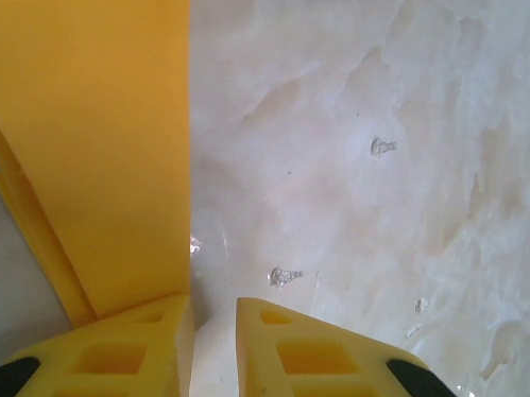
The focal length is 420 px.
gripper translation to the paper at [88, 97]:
left 2.2 cm, then up 5.0 cm, then forward 0.3 cm
